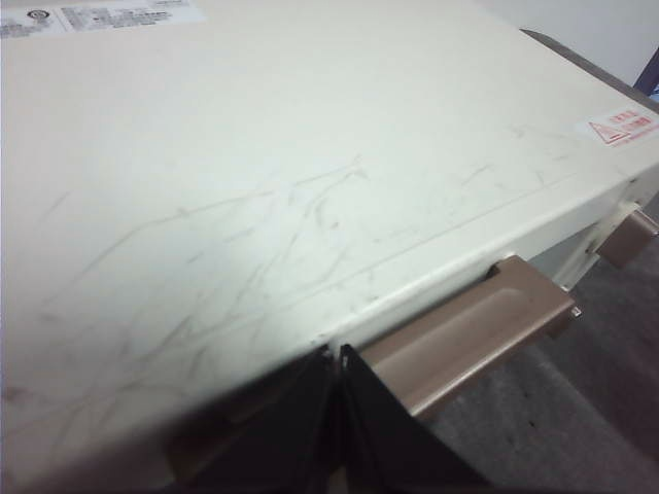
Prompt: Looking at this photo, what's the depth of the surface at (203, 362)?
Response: 113 millimetres.

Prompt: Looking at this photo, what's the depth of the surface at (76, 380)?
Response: 105 millimetres.

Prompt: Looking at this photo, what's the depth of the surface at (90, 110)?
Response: 169 millimetres.

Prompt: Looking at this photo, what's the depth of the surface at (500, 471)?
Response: 316 millimetres.

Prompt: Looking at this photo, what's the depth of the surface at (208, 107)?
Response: 182 millimetres.

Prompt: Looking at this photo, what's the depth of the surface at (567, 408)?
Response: 359 millimetres.

